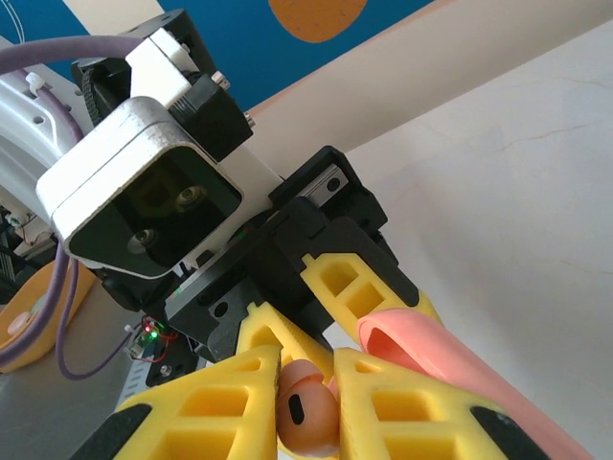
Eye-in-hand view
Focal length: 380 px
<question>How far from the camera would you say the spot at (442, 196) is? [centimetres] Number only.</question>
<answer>43.3</answer>
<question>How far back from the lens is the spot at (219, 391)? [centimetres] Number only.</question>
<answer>7.0</answer>
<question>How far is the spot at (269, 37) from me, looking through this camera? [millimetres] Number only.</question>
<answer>591</answer>
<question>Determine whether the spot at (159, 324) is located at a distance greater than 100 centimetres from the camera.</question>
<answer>no</answer>
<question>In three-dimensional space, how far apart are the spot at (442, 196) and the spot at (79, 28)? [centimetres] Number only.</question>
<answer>59.9</answer>
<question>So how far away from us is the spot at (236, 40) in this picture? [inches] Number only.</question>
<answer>23.3</answer>
